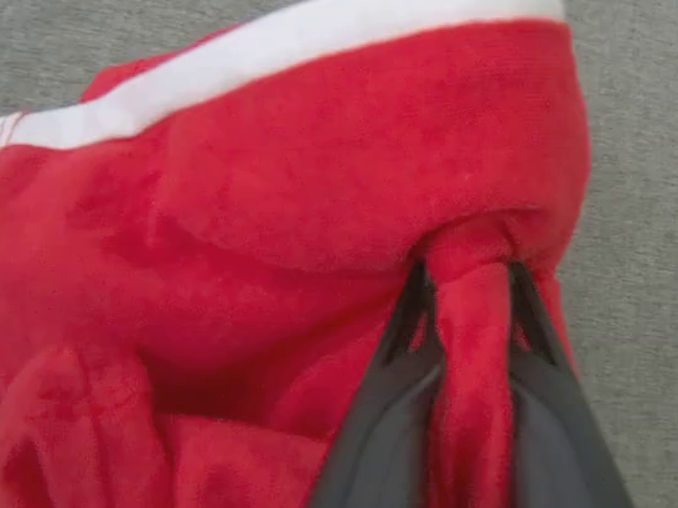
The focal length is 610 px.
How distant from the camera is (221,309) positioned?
10.5 centimetres

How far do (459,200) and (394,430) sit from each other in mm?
31

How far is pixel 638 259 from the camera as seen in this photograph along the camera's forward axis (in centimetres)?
18.6

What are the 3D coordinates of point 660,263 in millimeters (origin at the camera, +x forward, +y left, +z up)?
(187, -104, -4)

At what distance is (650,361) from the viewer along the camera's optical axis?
181 millimetres

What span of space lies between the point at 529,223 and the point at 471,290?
0.042 feet

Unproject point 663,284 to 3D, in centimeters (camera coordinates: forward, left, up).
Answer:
(18.6, -10.5, -1.1)

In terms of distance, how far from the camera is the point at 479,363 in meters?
0.078

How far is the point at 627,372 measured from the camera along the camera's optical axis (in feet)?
0.589

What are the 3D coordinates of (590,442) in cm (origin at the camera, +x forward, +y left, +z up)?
(6.4, -2.7, -2.1)

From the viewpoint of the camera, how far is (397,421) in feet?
0.235

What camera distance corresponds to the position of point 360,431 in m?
0.071

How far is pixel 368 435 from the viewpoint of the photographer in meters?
0.071

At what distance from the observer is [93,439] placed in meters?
0.098
